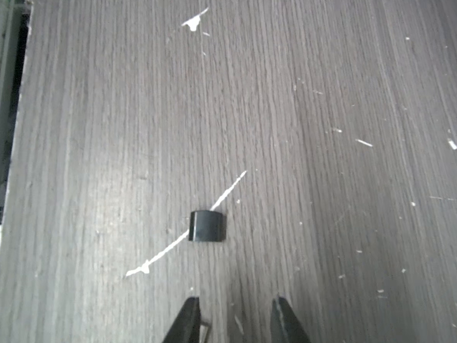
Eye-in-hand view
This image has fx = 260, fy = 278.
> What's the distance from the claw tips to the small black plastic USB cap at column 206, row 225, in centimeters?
Roughly 4.6 cm.
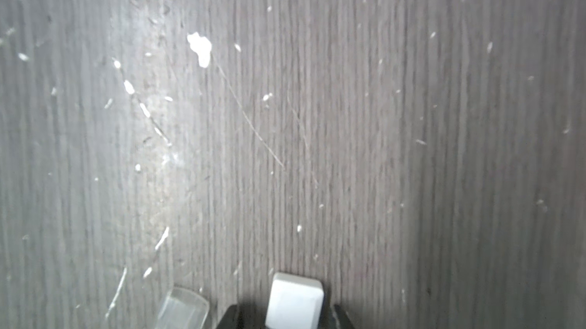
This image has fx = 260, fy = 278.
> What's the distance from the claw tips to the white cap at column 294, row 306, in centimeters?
Roughly 0.8 cm.
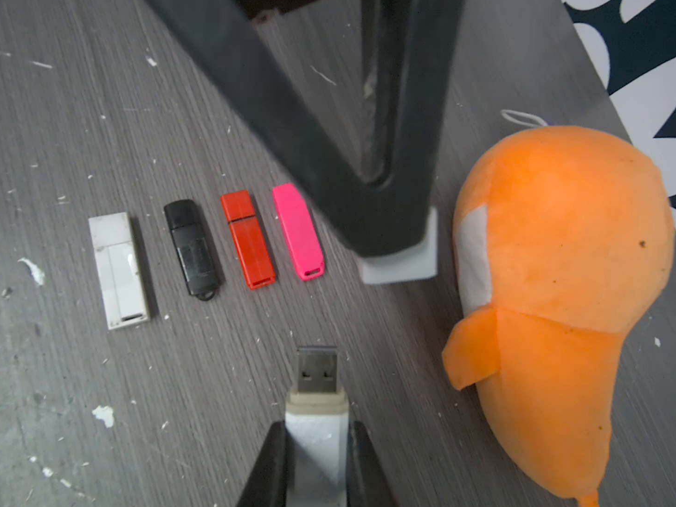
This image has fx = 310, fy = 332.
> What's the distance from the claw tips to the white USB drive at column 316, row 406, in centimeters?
Roughly 1.2 cm.
